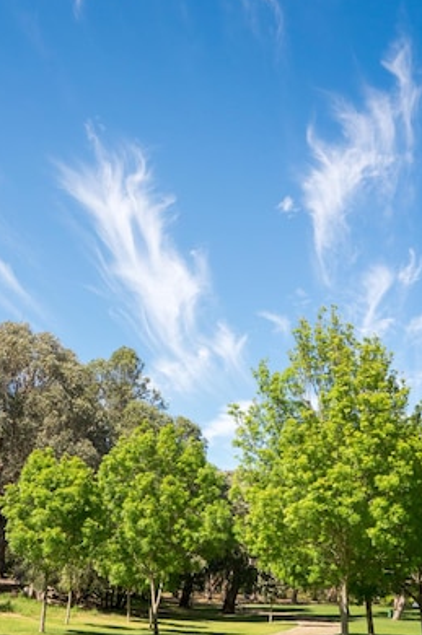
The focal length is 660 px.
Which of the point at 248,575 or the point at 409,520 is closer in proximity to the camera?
the point at 409,520

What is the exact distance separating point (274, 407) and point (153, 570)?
9.22 m

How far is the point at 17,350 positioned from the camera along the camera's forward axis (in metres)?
47.4

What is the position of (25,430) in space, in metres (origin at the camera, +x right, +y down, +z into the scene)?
(-13.12, 8.05, 45.48)

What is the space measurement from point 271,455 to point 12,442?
2347 cm

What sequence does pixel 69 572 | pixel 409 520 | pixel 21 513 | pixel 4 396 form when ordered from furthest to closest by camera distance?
pixel 4 396 > pixel 69 572 > pixel 21 513 > pixel 409 520

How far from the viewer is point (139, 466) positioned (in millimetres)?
31307

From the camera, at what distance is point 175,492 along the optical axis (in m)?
29.3

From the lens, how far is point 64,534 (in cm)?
2697

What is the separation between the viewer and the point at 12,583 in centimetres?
4328

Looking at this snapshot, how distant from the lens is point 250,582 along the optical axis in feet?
178

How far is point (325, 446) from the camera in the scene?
24345 millimetres

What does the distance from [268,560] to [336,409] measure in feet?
21.5

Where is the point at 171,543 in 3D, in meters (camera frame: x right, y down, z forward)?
(-1.77, 10.28, 29.25)

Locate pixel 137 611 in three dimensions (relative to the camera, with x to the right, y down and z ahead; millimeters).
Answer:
(-5402, 21773, 47161)

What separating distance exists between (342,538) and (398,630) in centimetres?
2266

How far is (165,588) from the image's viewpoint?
3234 cm

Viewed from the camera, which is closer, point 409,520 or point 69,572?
point 409,520

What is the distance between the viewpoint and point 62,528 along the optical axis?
1072 inches

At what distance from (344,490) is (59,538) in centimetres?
1188

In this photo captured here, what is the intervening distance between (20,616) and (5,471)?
14.0 metres

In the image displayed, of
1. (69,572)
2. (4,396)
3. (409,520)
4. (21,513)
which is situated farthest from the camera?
(4,396)
